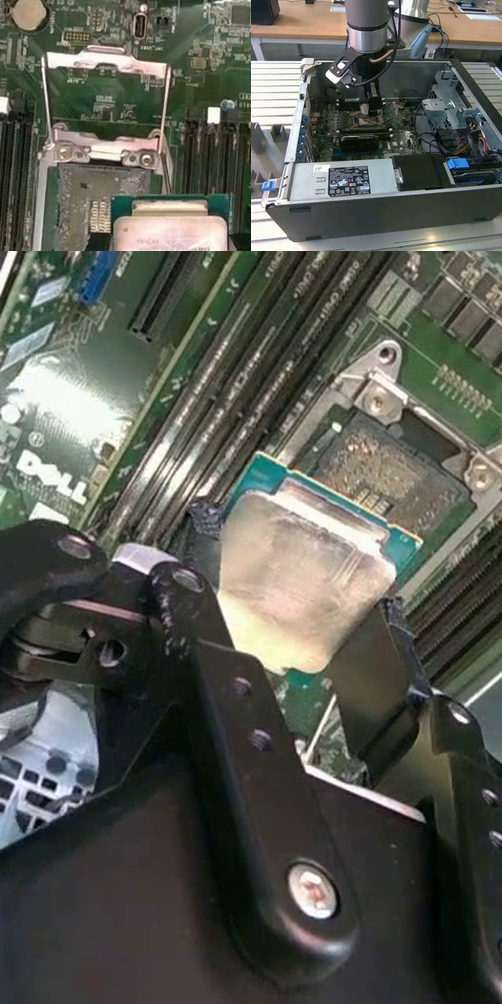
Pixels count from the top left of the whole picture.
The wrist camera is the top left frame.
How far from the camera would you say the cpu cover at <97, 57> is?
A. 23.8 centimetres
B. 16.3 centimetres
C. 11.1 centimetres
A. 23.8 centimetres
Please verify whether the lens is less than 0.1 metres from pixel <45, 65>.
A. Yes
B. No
B. No
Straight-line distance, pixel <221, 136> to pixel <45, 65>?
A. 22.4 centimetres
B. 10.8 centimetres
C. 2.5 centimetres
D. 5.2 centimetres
B. 10.8 centimetres
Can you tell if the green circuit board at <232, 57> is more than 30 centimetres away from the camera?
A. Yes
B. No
B. No
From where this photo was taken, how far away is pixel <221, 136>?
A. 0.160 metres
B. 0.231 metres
B. 0.231 metres
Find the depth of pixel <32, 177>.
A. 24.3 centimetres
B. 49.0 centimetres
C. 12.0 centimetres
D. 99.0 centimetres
A. 24.3 centimetres
